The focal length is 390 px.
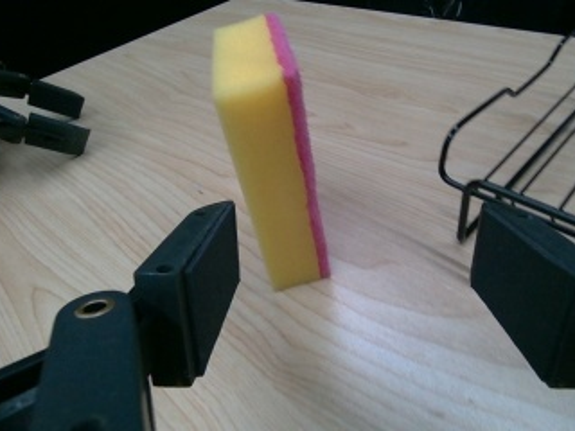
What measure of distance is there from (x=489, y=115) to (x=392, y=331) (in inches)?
7.66

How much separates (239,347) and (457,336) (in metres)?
0.097

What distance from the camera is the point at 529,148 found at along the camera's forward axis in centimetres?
24.5

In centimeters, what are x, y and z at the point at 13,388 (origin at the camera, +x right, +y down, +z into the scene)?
(-4.2, 2.7, 6.5)

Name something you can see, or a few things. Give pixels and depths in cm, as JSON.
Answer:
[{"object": "yellow-and-pink sponge", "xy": [270, 149], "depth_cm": 14.3}]

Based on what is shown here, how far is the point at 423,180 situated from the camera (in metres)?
0.239

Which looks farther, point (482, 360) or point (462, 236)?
point (462, 236)

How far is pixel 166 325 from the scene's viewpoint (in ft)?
0.238

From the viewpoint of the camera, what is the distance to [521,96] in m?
0.290

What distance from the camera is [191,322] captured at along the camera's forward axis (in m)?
0.074

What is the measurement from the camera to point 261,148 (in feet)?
0.465

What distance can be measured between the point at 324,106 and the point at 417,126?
0.273 feet

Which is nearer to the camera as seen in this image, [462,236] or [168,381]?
[168,381]

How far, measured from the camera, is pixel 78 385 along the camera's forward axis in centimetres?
5.3

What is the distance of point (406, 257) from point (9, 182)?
307 millimetres

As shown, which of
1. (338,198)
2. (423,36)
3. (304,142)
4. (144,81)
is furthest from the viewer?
(144,81)

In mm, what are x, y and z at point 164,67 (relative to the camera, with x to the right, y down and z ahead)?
(-136, -165, 449)

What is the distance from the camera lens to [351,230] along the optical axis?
0.220 meters
